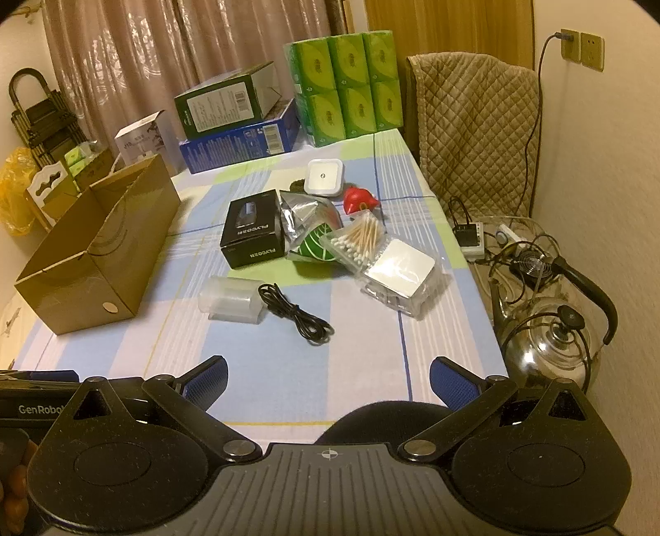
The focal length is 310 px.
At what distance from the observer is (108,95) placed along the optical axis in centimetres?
128.2

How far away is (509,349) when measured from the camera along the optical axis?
450mm

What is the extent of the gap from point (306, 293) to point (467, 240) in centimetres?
59.5

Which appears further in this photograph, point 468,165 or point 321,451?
point 468,165

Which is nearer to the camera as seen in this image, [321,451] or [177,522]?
[177,522]

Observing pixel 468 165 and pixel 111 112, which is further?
pixel 111 112

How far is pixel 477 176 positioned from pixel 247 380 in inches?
33.92

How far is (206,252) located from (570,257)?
925 mm

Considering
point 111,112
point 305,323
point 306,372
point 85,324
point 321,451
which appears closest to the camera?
point 321,451

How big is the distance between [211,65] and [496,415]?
73.08 inches

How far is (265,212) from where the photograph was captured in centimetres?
43.1

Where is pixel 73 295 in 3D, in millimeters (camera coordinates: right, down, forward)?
(-373, 14, 333)

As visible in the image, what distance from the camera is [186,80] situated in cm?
129.3

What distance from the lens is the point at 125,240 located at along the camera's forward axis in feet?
1.27

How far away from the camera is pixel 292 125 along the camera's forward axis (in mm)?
710

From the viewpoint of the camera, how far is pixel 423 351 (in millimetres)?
284

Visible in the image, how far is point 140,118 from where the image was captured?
1441 millimetres

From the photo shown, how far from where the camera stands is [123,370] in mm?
321

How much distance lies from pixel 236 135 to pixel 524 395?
75.1 centimetres

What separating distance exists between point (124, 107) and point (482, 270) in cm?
208.5

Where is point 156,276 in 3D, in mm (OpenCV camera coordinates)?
(-282, -14, 447)

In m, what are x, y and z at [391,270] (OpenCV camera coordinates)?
(0.065, -0.015, 0.322)

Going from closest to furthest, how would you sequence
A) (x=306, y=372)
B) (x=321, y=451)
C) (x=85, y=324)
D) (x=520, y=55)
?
(x=321, y=451) → (x=306, y=372) → (x=85, y=324) → (x=520, y=55)
